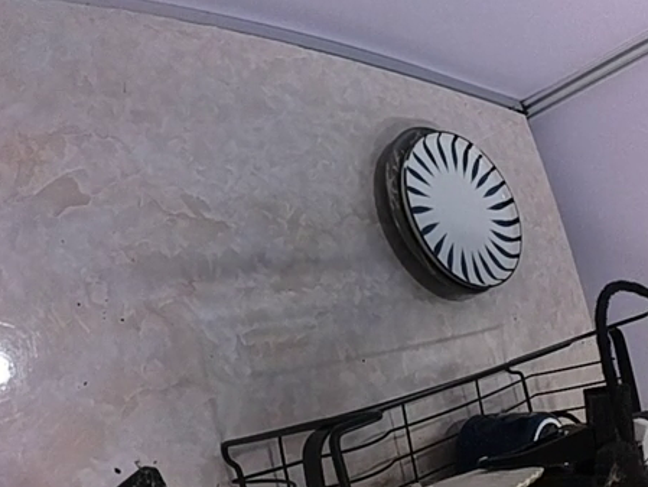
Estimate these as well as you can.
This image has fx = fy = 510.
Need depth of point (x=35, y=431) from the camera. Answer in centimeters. approx. 28.6 cm
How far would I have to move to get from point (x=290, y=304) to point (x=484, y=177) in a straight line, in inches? approx. 13.5 in
